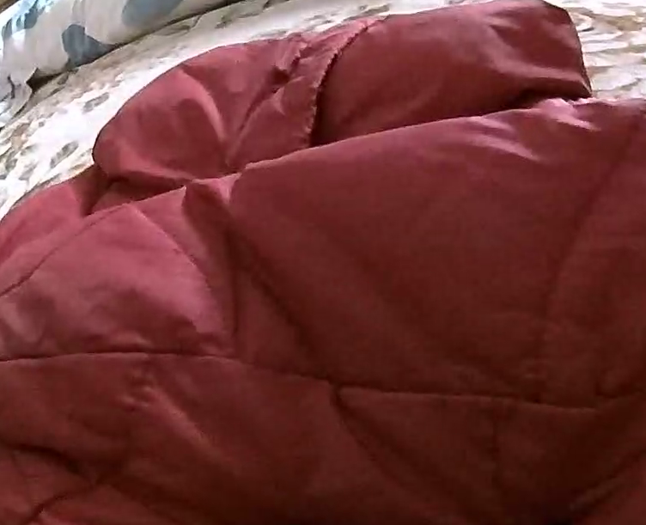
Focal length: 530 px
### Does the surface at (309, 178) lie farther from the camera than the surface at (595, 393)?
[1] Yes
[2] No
[1]

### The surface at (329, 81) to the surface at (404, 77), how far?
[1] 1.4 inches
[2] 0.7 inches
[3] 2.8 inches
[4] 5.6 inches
[1]

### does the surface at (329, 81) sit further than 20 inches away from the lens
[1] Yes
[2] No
[2]

